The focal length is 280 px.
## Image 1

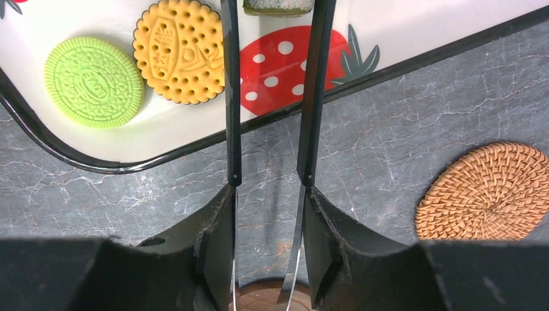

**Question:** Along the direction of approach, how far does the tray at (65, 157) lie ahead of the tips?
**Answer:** about 0.9 centimeters

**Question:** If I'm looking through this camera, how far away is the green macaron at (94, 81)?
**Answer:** about 13.5 centimeters

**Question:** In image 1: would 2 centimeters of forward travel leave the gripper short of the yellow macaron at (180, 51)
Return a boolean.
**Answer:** true

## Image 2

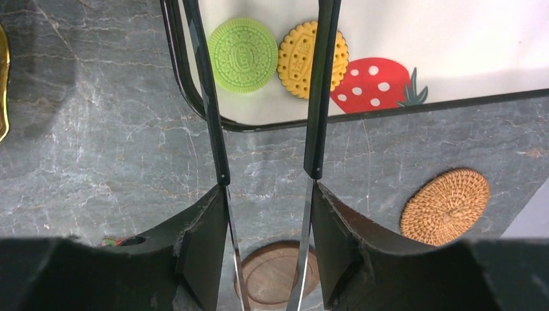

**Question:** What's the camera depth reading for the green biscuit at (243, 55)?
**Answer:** about 17.0 centimeters

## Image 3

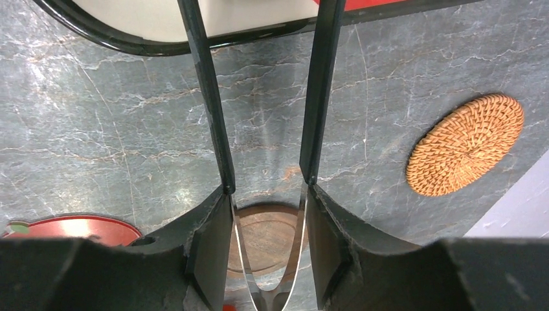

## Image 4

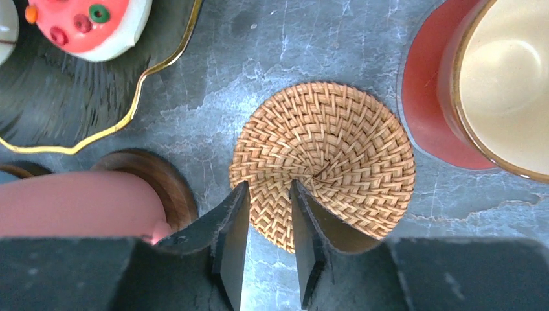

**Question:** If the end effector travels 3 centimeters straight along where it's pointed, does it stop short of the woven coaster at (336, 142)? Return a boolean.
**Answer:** false

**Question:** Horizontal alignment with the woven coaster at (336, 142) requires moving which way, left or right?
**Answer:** right

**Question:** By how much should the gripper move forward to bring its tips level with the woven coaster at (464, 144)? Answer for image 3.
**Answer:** about 6.3 centimeters

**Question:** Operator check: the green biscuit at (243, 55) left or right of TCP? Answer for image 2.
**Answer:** left

